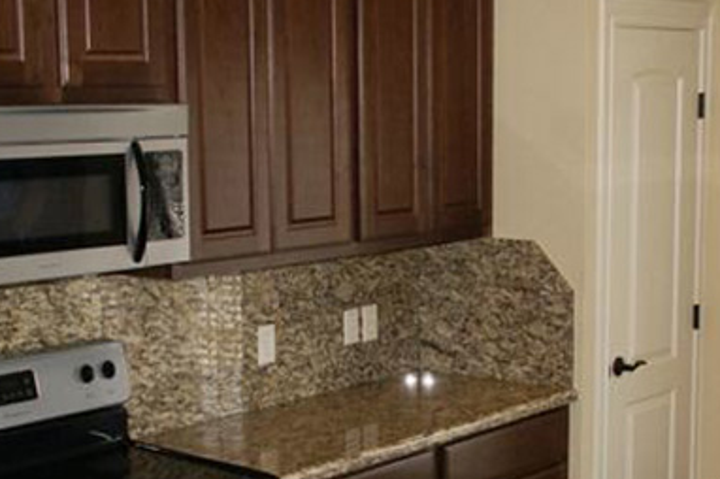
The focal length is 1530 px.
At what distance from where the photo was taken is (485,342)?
507cm

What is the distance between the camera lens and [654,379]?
5.18 metres

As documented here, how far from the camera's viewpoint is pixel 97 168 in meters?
3.68

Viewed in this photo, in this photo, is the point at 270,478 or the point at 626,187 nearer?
the point at 270,478

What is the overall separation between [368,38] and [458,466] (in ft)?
4.20

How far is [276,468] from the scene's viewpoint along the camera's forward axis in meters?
3.87

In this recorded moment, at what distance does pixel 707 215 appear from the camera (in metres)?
5.38

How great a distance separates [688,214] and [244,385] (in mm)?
1760

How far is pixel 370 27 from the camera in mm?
4531

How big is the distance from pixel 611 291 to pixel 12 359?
199 cm

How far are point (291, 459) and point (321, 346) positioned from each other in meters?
0.86

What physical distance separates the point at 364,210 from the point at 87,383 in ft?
3.31

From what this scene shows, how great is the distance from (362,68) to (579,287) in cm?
100

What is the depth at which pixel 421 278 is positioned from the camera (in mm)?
5188

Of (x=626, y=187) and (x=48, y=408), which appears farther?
(x=626, y=187)

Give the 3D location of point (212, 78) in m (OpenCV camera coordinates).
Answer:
(-0.39, -0.42, 4.05)

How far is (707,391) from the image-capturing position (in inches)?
215

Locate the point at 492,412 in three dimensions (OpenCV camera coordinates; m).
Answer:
(0.40, 0.52, 4.57)

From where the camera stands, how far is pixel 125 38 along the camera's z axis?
3.80 metres

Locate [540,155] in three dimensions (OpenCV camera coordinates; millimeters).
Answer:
(577, -269, 4905)

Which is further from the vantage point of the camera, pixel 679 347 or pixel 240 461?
pixel 679 347
